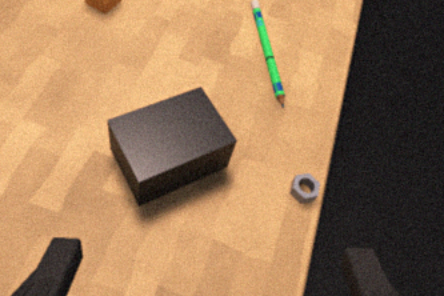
In the left-right direction, how far is the pen seen at (x=268, y=52) from the fingers, in metres? Digits only. Positive means left. Answer: -0.046
How far left or right of the fingertips is the block seen at (x=170, y=144), in metres? Digits only. Positive means left. Answer: 0.031
If the hand keeps moving straight where it points, how far until the fingertips are level with the block seen at (x=170, y=144), in metres? Digits only. Answer: 0.154
